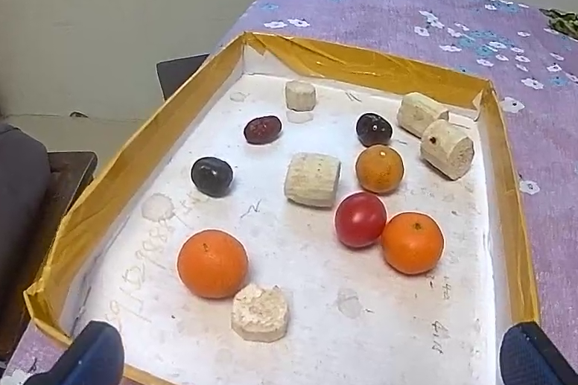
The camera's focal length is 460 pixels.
### From where this photo was taken, how far away is the yellow-rimmed tray at column 509, row 192?
0.265 m

### Would you mind estimating how wide the red tomato is?
0.029 m

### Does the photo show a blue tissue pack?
no

